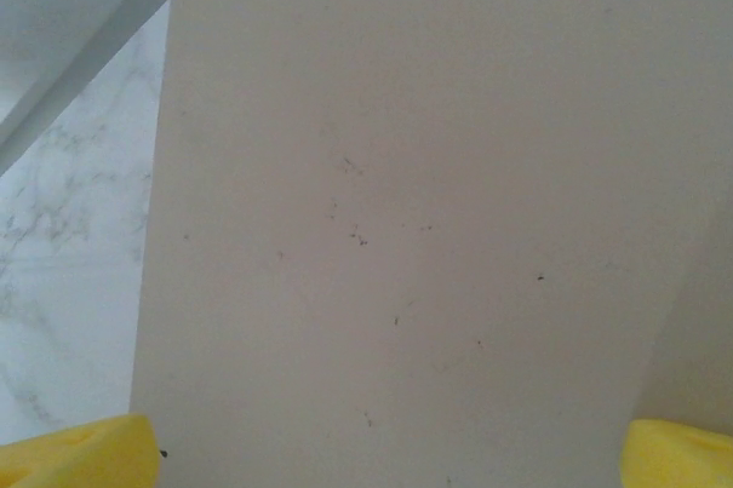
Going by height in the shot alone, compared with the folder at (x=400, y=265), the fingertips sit lower.
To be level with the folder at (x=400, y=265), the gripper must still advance 3.5 cm.
